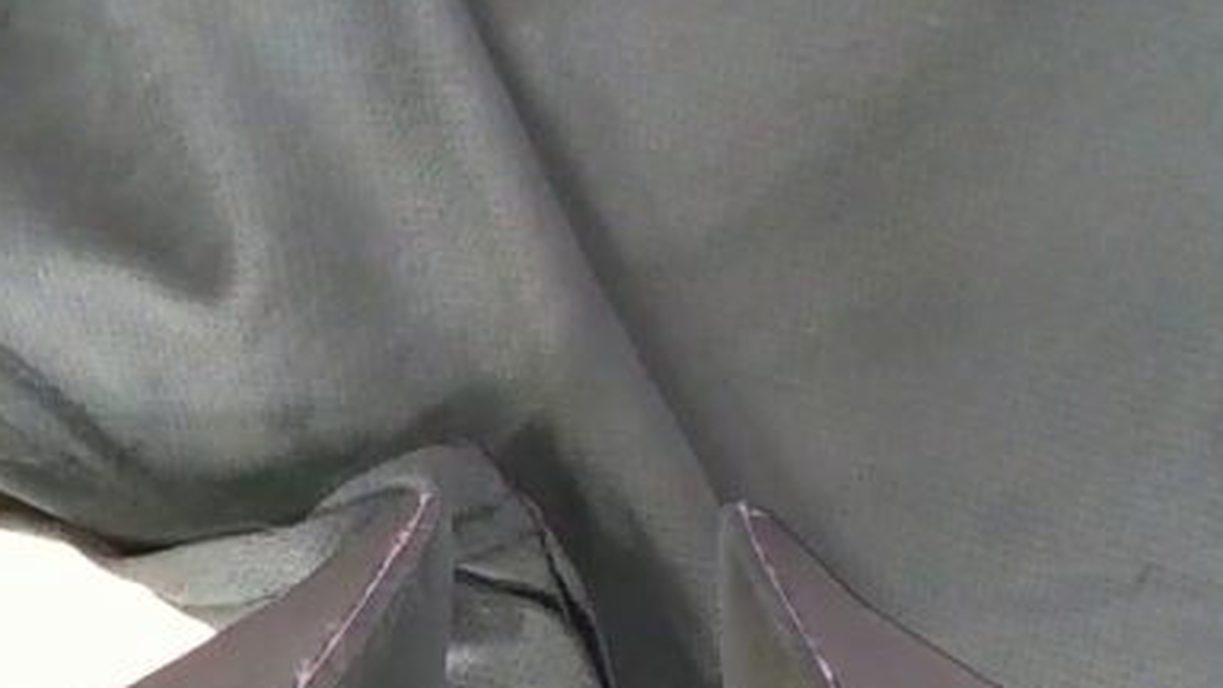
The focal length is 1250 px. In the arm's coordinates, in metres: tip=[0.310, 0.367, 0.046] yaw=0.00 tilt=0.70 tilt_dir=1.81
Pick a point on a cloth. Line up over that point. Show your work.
Cloth: pixel (972, 93)
Where the gripper would land: (611, 478)
Gap right in the image: about 0.044 m
Gap up in the image: about 0.052 m
Image right, in the arm's axes = (cos(yaw), sin(yaw)) = (cos(0.00), sin(0.00)) = (1.000, 0.000)
Image up, in the arm's axes = (-sin(yaw), cos(yaw)) = (0.000, 1.000)
Move = gap right * image right + gap up * image up = 0.044 * (1.000, 0.000) + 0.052 * (0.000, 1.000) = (0.044, 0.052) m
Goal = tip + move = (0.310, 0.367) + (0.044, 0.052) = (0.354, 0.419) m
Distance to move = sqrt(0.044^2 + 0.052^2) = 0.068 m
Lined up already (within 0.02 m)? 0.068 >= 0.02, so no
